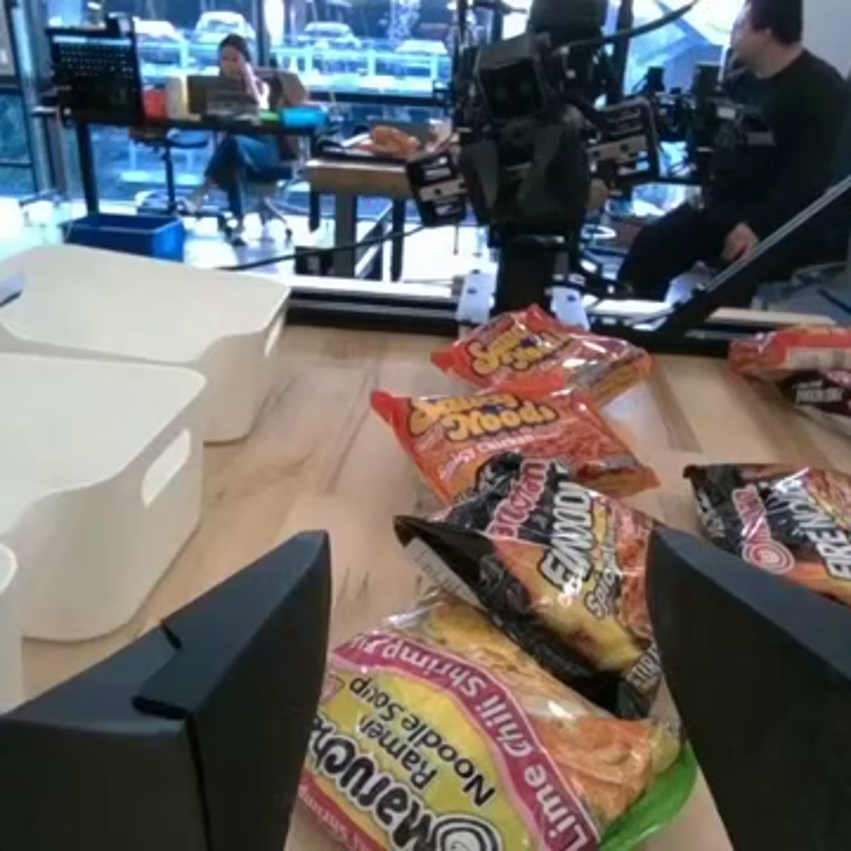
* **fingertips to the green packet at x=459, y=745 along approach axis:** 103 mm.
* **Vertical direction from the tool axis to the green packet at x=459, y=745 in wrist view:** Down.
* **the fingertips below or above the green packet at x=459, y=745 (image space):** Above.
